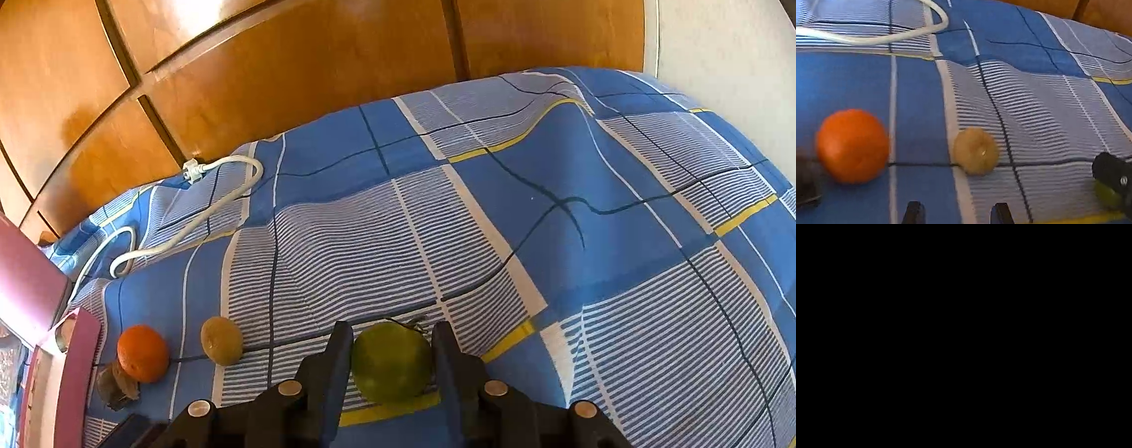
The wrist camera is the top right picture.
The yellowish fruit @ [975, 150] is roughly 2.9 cm across.
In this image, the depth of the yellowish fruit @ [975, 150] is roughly 16.1 cm.
